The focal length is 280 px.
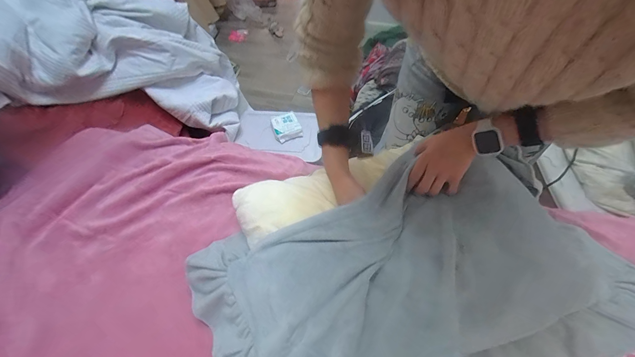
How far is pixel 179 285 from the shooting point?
1.869ft

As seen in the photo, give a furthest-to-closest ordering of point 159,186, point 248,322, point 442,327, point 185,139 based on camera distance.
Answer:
point 185,139 > point 159,186 > point 248,322 > point 442,327

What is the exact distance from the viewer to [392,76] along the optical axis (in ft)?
4.348

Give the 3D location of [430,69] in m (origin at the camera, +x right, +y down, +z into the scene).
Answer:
(0.225, -0.217, 0.550)

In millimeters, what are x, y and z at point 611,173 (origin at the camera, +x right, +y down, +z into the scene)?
(824, -13, 774)

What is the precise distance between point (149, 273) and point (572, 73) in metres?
0.735

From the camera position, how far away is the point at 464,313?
0.413m

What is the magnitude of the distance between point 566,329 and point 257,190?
2.046ft

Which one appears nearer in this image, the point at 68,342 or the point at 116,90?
the point at 68,342

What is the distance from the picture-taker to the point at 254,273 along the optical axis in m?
0.490

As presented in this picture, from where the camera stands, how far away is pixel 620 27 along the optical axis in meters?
0.201

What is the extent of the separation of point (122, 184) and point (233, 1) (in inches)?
73.92

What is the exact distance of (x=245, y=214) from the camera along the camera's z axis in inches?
21.44

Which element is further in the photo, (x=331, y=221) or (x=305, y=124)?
(x=305, y=124)

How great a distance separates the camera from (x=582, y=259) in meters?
0.527

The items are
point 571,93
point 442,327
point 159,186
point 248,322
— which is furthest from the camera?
point 159,186

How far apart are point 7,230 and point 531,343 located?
108.4 cm

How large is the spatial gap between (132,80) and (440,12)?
1080 millimetres

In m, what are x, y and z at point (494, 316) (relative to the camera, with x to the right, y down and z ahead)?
(0.268, 0.210, 0.419)

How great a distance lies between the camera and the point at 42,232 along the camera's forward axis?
0.616m

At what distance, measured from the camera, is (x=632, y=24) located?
0.195 metres

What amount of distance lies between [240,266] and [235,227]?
133mm
